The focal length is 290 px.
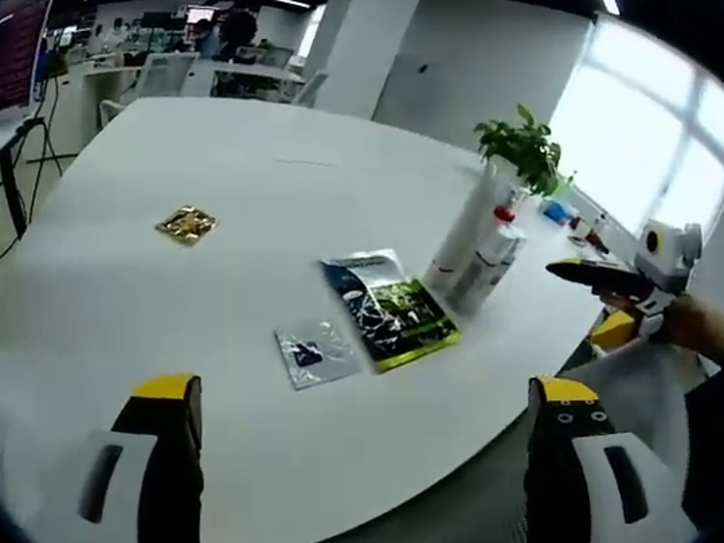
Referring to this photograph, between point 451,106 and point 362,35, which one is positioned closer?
point 362,35

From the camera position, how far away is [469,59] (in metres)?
2.278

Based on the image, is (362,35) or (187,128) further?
(362,35)

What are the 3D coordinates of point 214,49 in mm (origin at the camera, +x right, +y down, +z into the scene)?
(-1770, -2593, 2228)

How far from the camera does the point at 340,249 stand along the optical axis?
37.1 cm

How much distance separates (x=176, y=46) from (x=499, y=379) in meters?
4.864

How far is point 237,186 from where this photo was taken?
405mm

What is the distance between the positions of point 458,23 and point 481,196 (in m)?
3.550

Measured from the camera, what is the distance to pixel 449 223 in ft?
1.822

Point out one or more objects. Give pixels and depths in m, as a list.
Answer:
- plant (523, 149): 0.825 m

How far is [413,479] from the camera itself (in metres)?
0.182

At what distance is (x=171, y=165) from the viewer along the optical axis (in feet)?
1.271

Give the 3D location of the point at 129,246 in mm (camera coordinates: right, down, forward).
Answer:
(-268, -23, 244)

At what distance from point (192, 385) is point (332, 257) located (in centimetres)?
27.3

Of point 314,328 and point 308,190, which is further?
point 308,190

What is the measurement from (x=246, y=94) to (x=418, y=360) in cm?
338.6

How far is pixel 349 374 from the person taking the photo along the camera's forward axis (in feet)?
0.794

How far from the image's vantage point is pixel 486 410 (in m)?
0.250
